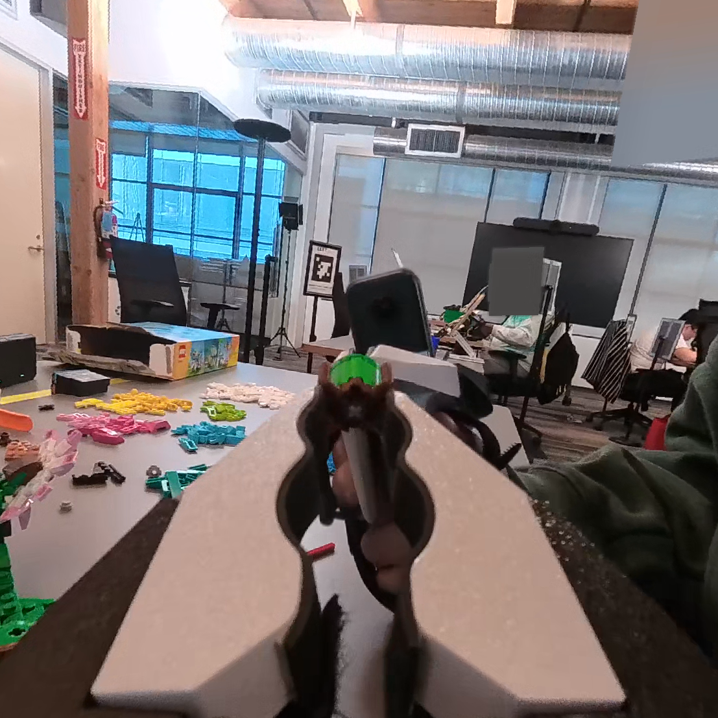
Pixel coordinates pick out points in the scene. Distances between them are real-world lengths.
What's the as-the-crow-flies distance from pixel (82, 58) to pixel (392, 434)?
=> The distance separating pixel (82, 58) and pixel (392, 434) is roughly 170.0 inches.
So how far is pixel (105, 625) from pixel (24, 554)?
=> The 3D distance between pixel (105, 625) and pixel (24, 554) comes to 10.6 inches.
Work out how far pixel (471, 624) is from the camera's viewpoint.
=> Along the camera's viewing axis, pixel (471, 624) is 2.6 inches out.
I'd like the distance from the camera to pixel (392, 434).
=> The distance between the lens and pixel (392, 434) is 4.9 inches.
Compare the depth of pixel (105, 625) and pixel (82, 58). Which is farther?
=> Comparing how far pixel (105, 625) and pixel (82, 58) are from the camera, the farther is pixel (82, 58).
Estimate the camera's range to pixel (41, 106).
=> The photo places pixel (41, 106) at a depth of 195.3 inches.
